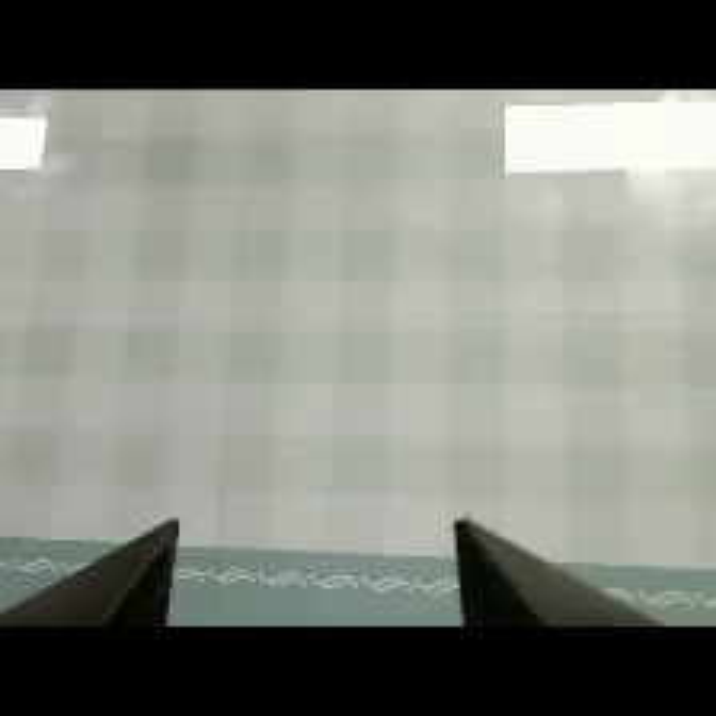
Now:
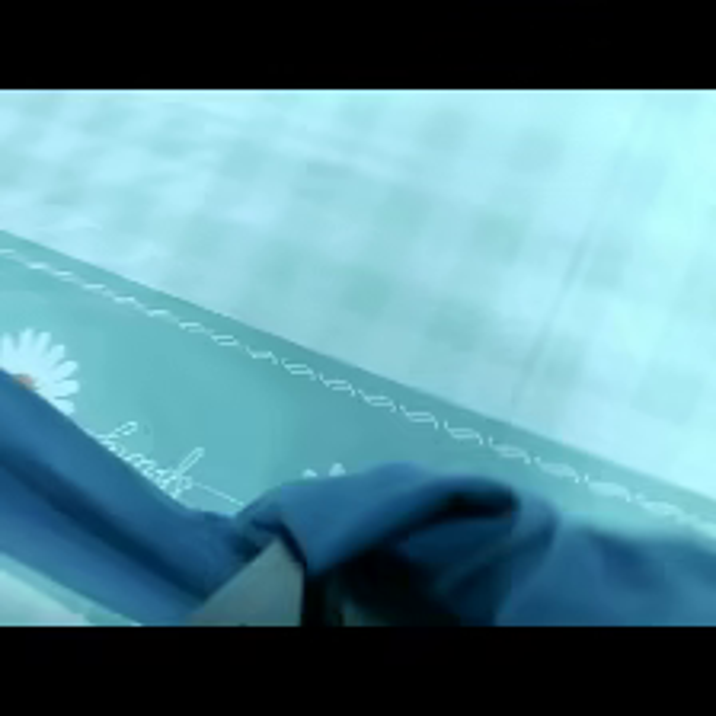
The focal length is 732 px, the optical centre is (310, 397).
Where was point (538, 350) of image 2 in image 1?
[248, 457]
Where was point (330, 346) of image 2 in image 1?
[39, 518]
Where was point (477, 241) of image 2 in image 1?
[161, 366]
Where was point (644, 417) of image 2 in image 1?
[361, 493]
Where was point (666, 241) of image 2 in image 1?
[331, 320]
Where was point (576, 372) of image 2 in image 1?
[289, 468]
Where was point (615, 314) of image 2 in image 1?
[308, 401]
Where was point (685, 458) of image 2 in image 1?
[408, 521]
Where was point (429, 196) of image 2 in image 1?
[102, 333]
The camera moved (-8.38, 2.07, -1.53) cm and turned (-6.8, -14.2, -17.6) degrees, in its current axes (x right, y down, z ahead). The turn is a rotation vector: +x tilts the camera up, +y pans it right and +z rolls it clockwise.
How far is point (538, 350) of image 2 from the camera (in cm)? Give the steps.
Same point in image 1: (248, 457)
Lens distortion: small
With the camera's turn undone = (248, 457) rotated by (6.8, 14.2, 17.6) degrees = (426, 377)
Disparity in x = 426 - 538 = -112 px
Pixels from centre = 426 - 310 = 116 px
Depth = (focal length * move right - pixels from centre * move ahead) / disparity = (732 * (-8.38) - 116 * (-1.53)) / (-112) = (-6134.16 - (-177.48)) / (-112) = -5956.68 / (-112) = 53.2 cm
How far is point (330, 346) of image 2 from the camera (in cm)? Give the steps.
Same point in image 1: (39, 518)
Lens distortion: small
With the camera's turn undone = (39, 518) rotated by (6.8, 14.2, 17.6) degrees = (221, 372)
Disparity in x = 221 - 330 = -109 px
Pixels from centre = 221 - 310 = -89 px
Depth = (focal length * move right - pixels from centre * move ahead) / disparity = (732 * (-8.38) - (-89) * (-1.53)) / (-109) = (-6134.16 - 136.17) / (-109) = -6270.33 / (-109) = 57.5 cm
